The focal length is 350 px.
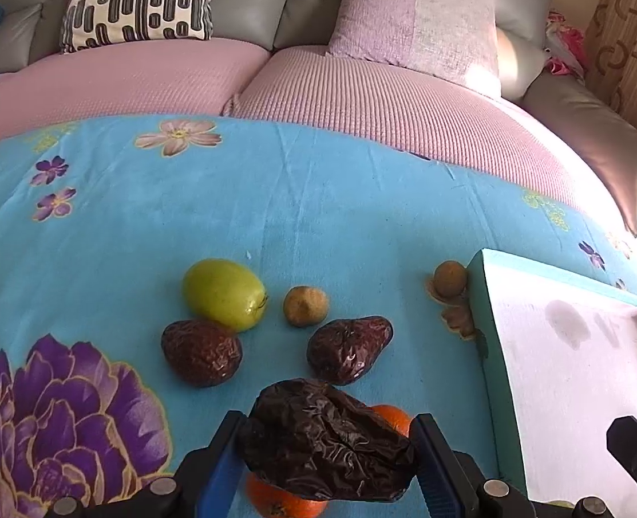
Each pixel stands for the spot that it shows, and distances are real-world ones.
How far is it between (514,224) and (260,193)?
0.256m

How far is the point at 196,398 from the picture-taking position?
15.7 cm

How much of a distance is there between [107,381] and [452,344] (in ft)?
0.682

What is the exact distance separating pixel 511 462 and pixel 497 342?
2.75 inches

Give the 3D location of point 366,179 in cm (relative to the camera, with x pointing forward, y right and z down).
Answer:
(31.9, 4.4, -7.5)

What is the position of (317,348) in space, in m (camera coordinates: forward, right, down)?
(0.167, 0.000, 0.044)

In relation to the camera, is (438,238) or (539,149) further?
(539,149)

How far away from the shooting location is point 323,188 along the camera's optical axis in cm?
29.6

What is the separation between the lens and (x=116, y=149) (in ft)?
0.960

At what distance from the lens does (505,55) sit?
0.745 meters

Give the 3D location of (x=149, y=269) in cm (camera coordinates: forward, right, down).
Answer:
(20.7, -10.8, 0.3)

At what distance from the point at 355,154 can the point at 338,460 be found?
309mm

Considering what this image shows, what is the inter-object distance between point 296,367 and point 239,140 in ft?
0.782

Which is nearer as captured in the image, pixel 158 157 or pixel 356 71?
pixel 158 157

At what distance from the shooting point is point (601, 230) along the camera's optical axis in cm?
40.1

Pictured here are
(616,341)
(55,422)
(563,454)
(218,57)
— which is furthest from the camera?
(218,57)

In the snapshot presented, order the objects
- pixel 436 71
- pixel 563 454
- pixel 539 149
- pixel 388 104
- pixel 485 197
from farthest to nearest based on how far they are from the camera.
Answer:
pixel 436 71, pixel 539 149, pixel 388 104, pixel 485 197, pixel 563 454

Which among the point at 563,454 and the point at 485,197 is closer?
the point at 563,454

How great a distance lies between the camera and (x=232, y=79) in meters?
0.553

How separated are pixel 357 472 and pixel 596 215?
622mm

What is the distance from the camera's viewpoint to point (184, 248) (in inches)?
8.82

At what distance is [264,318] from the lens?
7.83 inches

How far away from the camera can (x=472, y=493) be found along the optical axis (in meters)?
0.064
